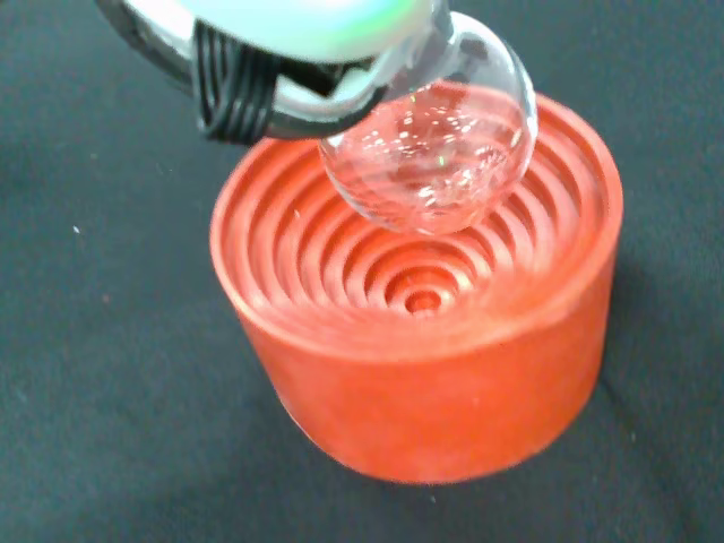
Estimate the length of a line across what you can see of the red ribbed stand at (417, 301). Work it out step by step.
Real span ~ 8.0 cm
Endpoints: (245, 330), (613, 269)
Span in pixels = sqrt((613 - 245)**2 + (330 - 269)**2) = 373 px
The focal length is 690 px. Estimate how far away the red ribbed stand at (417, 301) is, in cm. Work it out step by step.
Depth = focal length * real span / span in pixels = 690 * 8.0 / 373 = 14.8 cm
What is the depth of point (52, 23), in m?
0.387
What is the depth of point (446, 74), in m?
0.141
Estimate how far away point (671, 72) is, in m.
0.262
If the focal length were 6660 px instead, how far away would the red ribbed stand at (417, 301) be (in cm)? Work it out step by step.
Depth = focal length * real span / span in pixels = 6660 * 8.0 / 373 = 142.8 cm
